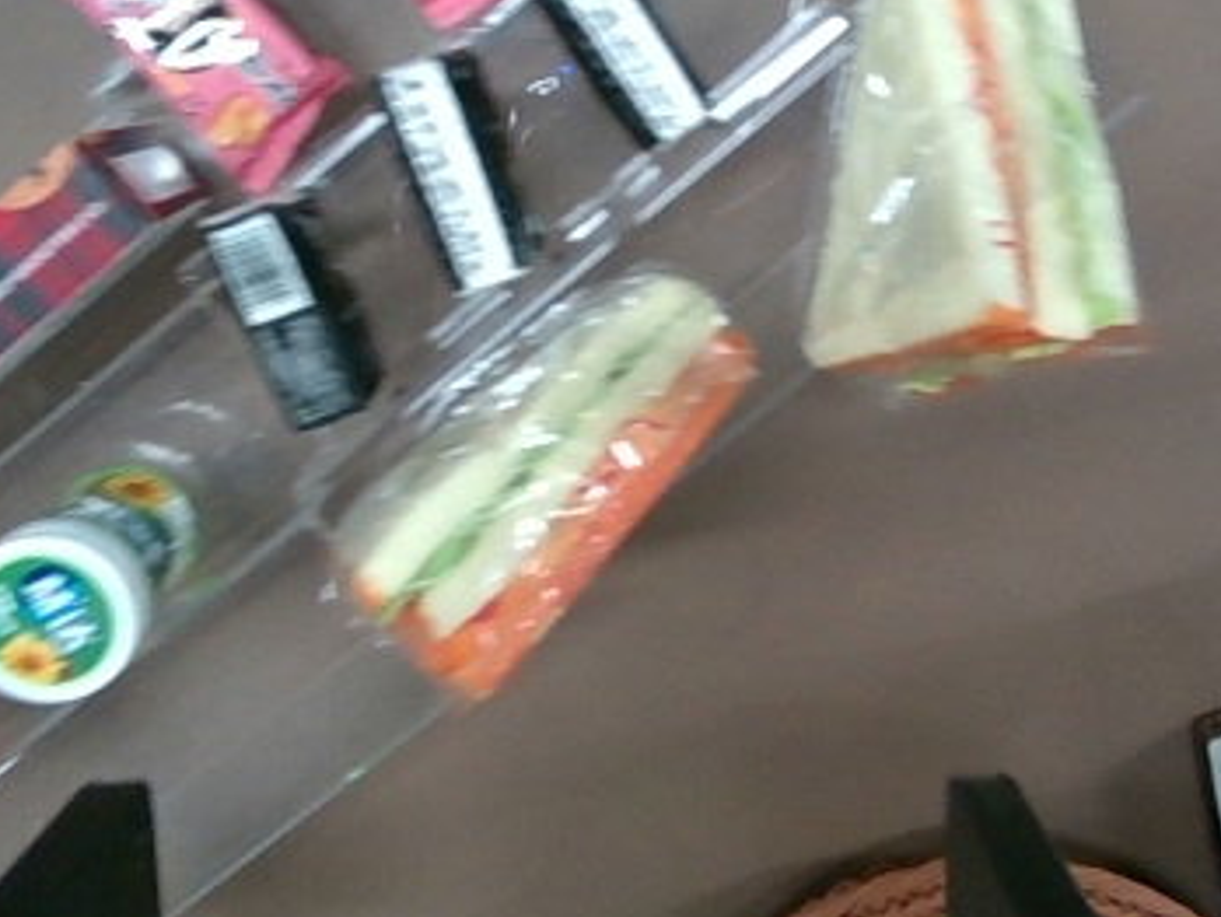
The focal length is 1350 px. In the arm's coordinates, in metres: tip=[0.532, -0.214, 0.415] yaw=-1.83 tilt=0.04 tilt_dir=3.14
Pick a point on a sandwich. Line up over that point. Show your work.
Sandwich: at (467, 551)
Spot straight below the gripper: (609, 377)
Gap right in the picture ≈ -0.036 m
Gap up in the picture ≈ -0.033 m
Picture right, in the arm's axes = (cos(yaw), sin(yaw)) = (cos(-1.83), sin(-1.83)) = (-0.256, -0.967)
Picture up, in the arm's axes = (-sin(yaw), cos(yaw)) = (0.967, -0.256)
Move = gap right × picture right + gap up × picture up = -0.036 × (-0.256, -0.967) + (-0.033) × (0.967, -0.256) = (-0.023, 0.043) m
New position = tip + move = (0.532, -0.214) + (-0.023, 0.043) = (0.509, -0.171) m
Length of the move = √((-0.023)² + 0.043²) = 0.049 m
Already lined up (within 0.02 m)? 0.049 ≥ 0.02, so no
